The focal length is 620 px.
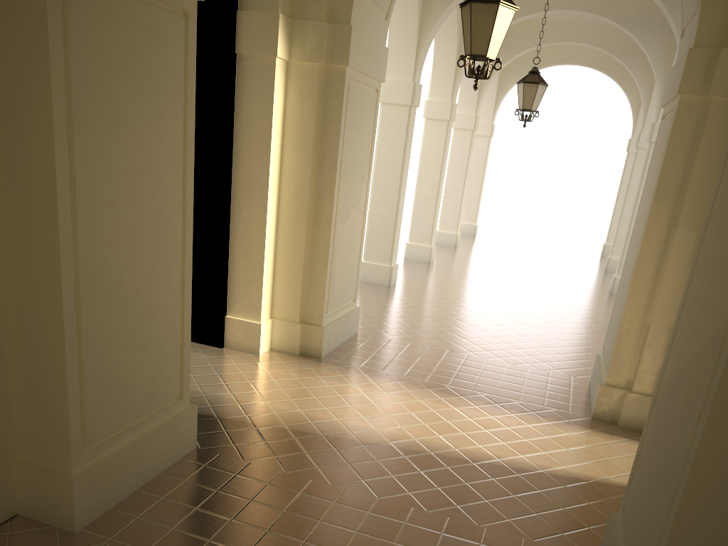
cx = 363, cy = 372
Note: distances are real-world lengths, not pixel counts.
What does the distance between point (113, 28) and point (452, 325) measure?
775 cm

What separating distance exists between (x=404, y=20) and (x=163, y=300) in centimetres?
924

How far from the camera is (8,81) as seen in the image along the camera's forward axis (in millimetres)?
3482

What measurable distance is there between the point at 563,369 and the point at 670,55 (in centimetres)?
915

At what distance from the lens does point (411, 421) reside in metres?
6.76

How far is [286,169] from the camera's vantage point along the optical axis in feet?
25.3

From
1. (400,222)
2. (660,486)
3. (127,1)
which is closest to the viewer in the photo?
(660,486)

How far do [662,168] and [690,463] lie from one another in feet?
15.3

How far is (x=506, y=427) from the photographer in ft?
22.6

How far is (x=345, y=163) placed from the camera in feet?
25.7

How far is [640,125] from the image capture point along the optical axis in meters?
20.9

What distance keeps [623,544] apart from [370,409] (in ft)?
11.0

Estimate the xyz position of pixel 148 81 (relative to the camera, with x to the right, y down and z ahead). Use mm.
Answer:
(-1429, -1927, 4123)

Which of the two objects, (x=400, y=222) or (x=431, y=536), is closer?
(x=431, y=536)

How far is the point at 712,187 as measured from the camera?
6331mm

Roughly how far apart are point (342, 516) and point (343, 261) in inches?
177

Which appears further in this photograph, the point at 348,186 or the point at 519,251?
the point at 519,251

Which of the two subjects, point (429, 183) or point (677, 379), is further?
point (429, 183)

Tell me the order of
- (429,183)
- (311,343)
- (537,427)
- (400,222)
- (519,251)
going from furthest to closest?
1. (519,251)
2. (429,183)
3. (400,222)
4. (311,343)
5. (537,427)

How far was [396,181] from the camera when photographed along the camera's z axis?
495 inches

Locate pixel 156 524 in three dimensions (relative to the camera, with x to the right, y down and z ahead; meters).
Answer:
(-1.51, 1.10, 4.52)

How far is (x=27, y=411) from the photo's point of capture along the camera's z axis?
13.7 feet

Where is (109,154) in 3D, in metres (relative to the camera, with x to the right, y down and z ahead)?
(-1.60, -1.37, 3.93)
